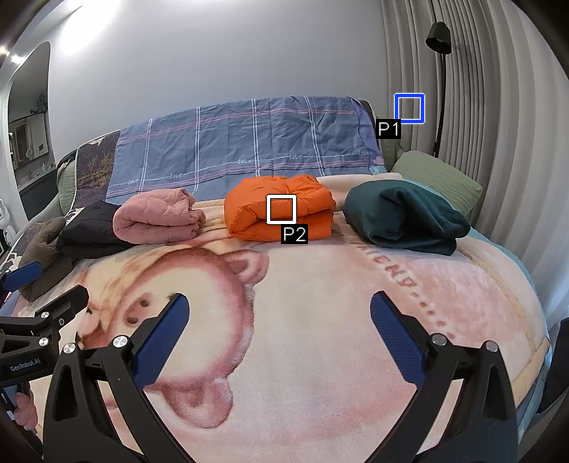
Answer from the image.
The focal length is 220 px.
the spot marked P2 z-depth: 40.8 cm.
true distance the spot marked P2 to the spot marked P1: 129.6 cm.
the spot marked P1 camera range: 106.5 cm.
